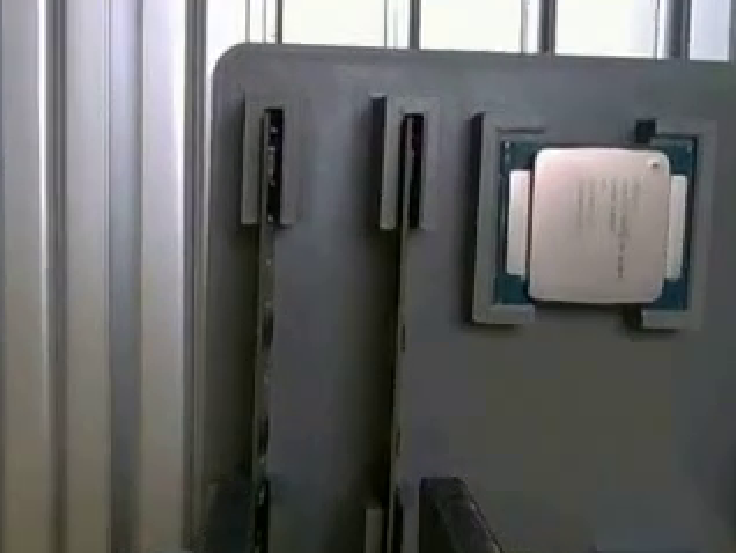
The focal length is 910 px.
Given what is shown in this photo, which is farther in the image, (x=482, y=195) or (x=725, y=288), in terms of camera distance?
(x=725, y=288)

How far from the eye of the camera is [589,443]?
276 mm

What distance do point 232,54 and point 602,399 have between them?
0.146 metres

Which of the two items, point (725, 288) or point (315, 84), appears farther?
point (725, 288)

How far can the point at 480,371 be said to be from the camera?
0.269m

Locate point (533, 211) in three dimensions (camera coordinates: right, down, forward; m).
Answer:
(0.044, -0.018, 0.252)

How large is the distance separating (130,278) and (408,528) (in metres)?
0.108

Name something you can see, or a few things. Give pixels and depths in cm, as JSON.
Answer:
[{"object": "processor chip", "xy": [595, 227], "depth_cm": 25.4}]

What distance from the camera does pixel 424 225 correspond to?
0.782 ft

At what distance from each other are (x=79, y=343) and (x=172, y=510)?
0.057 m

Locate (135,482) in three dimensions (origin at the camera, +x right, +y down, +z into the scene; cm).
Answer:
(-6.9, 6.1, 26.6)

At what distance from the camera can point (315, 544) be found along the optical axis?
268 mm

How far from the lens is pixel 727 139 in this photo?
271 millimetres

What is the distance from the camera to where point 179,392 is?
0.264m

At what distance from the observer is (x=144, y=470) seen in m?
0.266

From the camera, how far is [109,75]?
254mm

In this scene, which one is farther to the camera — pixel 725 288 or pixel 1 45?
pixel 725 288

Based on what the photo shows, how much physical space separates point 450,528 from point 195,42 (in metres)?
0.172
